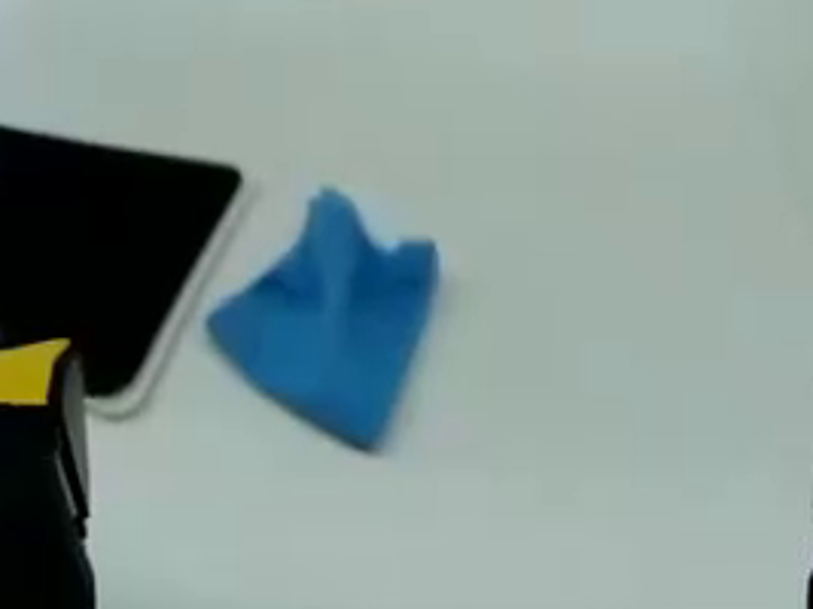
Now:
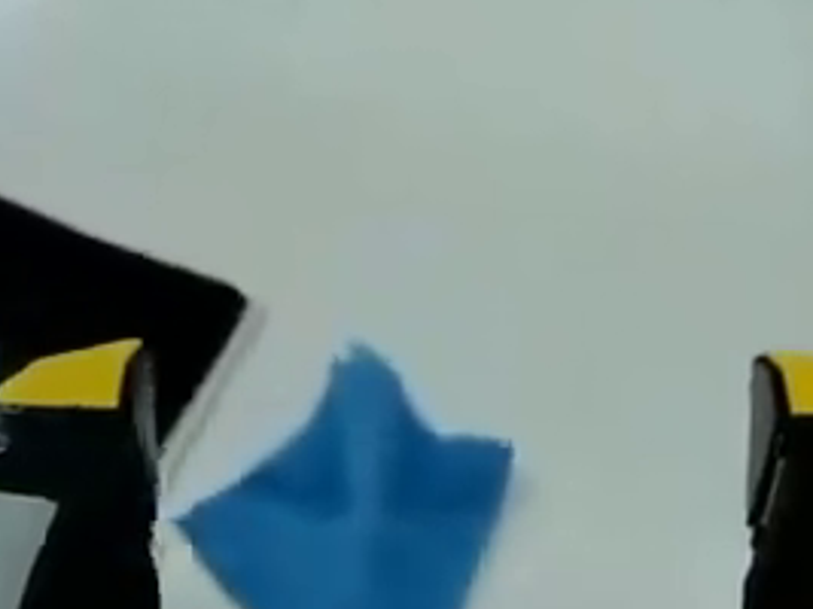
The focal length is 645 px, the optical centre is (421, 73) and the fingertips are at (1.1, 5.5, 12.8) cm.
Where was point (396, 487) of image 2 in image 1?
[358, 286]
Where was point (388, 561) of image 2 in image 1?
[353, 339]
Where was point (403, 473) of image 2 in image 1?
[362, 277]
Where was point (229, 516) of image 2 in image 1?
[239, 311]
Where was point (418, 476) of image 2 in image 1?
[373, 277]
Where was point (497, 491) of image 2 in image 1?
[432, 277]
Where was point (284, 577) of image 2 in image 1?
[278, 352]
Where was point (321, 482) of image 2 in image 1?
[304, 285]
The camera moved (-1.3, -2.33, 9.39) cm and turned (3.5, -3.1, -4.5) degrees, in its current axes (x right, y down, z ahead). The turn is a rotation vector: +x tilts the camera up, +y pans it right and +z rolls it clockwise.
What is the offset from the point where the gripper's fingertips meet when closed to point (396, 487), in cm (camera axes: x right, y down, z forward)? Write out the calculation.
In image 1: (358, 286)
Lens distortion: too large to triangulate
Estimated depth ≈ 16.9 cm
Right of the camera ≈ -0.8 cm
Down from the camera ≈ 12.8 cm
Offset = (right, down, depth) − fingertips = (-0.8, 12.8, 16.9) − (1.1, 5.5, 12.8) = (-1.9, 7.3, 4.1) cm
Between the fingers? no
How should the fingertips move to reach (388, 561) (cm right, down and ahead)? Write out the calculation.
In image 1: (353, 339)
Lens distortion: too large to triangulate
Estimated depth ≈ 14.9 cm
Right of the camera ≈ -1.0 cm
Down from the camera ≈ 14.3 cm
Offset = (right, down, depth) − fingertips = (-1.0, 14.3, 14.9) − (1.1, 5.5, 12.8) = (-2.1, 8.8, 2.1) cm
Between the fingers? no
